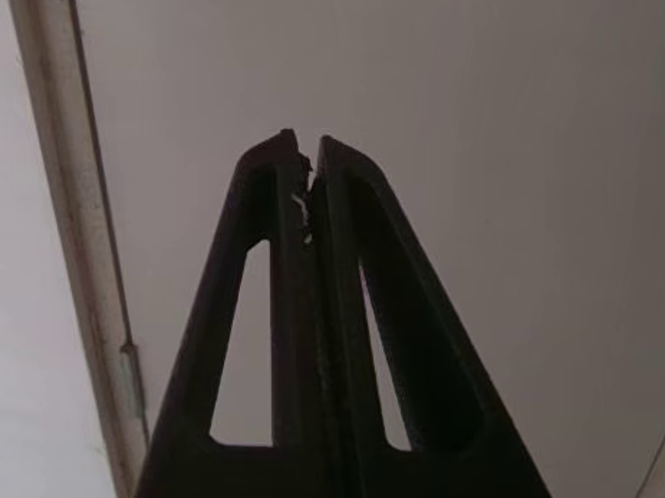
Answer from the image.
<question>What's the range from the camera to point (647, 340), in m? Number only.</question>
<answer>0.826</answer>
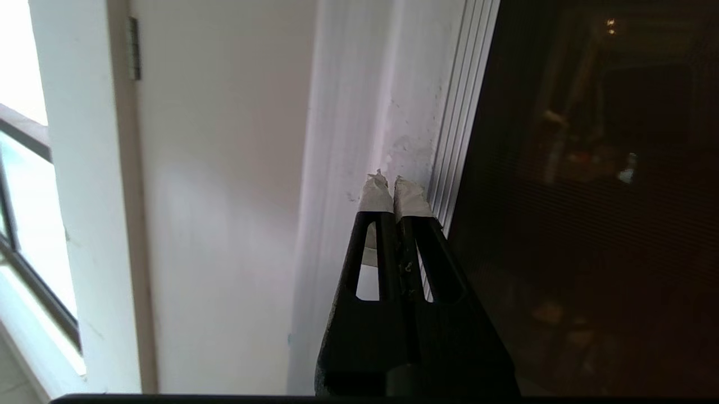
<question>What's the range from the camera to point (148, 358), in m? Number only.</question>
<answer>0.869</answer>
